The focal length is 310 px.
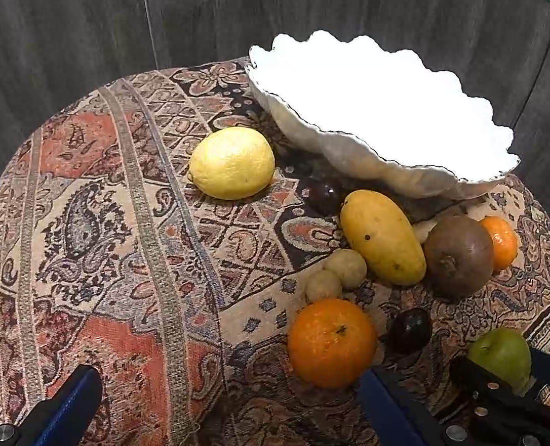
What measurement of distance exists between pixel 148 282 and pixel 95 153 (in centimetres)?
16.9

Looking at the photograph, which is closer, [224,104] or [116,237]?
[116,237]

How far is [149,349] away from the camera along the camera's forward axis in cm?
15.8

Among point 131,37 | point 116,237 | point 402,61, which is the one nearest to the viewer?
point 116,237

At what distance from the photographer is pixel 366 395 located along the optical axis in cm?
10.0

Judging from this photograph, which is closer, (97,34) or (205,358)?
(205,358)

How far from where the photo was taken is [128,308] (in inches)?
6.79

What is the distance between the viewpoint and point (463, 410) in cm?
14.7

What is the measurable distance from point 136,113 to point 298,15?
0.401 meters

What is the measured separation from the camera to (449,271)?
181mm

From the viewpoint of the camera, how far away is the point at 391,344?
0.573 ft

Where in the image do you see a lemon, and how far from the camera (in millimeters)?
(232, 163), 209 millimeters

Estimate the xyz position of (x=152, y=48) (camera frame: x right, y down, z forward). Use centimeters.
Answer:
(-18.9, -30.7, 43.8)

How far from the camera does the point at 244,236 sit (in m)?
0.218

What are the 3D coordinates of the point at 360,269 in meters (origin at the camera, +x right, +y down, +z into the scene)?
(0.055, 0.028, 0.191)

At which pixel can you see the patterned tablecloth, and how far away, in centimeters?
(132, 264), 19.5 centimeters

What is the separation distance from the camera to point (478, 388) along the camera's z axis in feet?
0.407

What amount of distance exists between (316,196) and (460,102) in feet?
0.880

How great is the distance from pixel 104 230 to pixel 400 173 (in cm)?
21.8
